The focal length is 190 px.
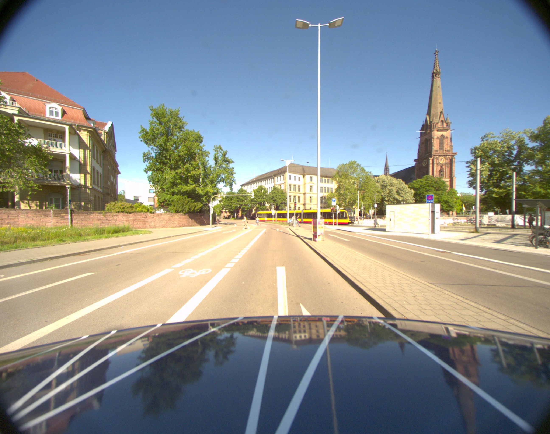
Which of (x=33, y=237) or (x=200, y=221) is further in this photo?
(x=200, y=221)

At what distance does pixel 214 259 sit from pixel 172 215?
24.8 m

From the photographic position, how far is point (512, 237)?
14.9 m

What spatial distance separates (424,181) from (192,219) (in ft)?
289

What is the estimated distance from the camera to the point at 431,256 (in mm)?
8300

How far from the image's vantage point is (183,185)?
36939 mm

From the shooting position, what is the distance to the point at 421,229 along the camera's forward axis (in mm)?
17575

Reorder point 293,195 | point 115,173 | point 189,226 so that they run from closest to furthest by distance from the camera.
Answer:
point 189,226 < point 115,173 < point 293,195

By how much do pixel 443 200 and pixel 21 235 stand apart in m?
101

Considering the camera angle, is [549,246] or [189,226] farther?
[189,226]

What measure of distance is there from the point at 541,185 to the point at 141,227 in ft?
217

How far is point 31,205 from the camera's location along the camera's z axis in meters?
26.7

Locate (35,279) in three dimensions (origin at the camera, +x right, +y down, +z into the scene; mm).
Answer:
(-7319, 1823, 5866)

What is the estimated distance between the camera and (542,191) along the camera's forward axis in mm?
34012

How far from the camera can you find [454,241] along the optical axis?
43.2 feet

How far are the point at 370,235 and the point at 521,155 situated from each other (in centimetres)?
4418

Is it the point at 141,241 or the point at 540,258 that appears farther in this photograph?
the point at 141,241

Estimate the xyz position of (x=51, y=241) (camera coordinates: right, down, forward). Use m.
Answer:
(-13.79, 1.40, 11.85)

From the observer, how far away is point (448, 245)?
1148 cm

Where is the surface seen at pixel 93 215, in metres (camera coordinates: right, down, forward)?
(-20.24, -0.36, 21.47)

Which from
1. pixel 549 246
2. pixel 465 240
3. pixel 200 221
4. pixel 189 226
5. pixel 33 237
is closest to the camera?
pixel 549 246

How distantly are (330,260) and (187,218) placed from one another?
98.5 feet

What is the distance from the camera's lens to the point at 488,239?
14.6m
